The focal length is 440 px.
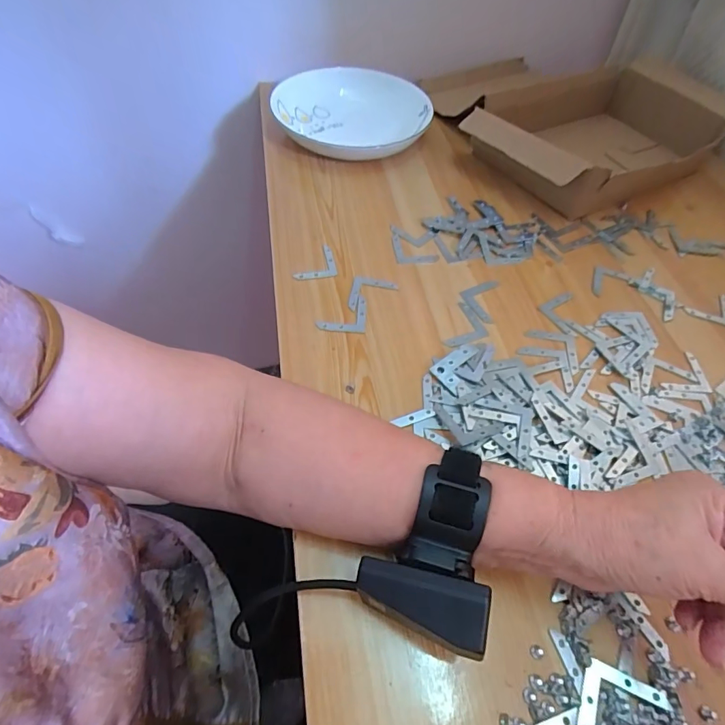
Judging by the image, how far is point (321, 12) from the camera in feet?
1.82

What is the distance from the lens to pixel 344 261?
0.43 meters

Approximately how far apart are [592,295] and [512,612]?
12.01 inches

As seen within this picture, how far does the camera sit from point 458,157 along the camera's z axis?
1.923 ft

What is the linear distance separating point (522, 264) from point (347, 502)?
0.33m

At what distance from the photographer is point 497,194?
55.4 cm

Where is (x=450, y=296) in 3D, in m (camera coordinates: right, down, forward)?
(0.083, -0.062, 0.416)

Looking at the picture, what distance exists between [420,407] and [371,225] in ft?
0.72

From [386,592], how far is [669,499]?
0.15m

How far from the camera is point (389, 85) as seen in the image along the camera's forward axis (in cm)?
60.7

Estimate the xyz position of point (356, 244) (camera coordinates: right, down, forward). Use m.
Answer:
(-0.007, -0.120, 0.447)

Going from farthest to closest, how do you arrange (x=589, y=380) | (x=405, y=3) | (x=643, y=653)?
(x=405, y=3)
(x=589, y=380)
(x=643, y=653)

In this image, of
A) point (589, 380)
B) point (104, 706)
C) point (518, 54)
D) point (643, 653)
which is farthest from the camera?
point (518, 54)

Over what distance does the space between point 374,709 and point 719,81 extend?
890 millimetres

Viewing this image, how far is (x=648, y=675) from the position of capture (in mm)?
249

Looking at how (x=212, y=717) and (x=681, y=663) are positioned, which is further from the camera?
(x=212, y=717)

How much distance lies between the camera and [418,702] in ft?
0.77

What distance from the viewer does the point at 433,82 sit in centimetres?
72.5

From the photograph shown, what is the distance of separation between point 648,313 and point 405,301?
0.24m

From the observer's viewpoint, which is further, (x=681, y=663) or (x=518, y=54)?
(x=518, y=54)

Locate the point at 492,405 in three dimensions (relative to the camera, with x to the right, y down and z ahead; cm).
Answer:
(10.0, 3.3, 33.9)

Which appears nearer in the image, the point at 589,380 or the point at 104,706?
the point at 104,706

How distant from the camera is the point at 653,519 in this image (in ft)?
0.68
